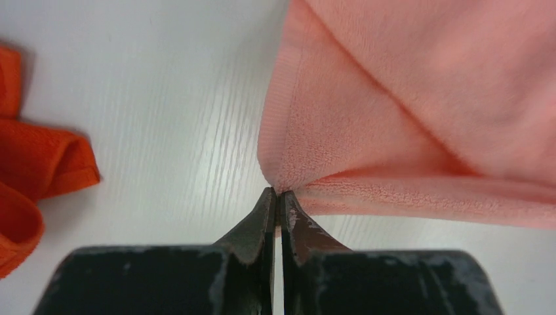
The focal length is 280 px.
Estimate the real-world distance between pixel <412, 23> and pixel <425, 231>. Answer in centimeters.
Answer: That's roughly 15.4 cm.
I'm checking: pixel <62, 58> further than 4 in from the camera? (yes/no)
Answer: yes
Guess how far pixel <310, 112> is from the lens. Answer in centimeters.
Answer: Around 18.8 cm.
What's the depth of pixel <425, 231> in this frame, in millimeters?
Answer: About 222 mm.
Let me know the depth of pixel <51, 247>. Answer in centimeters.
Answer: I'd say 23.3 cm.
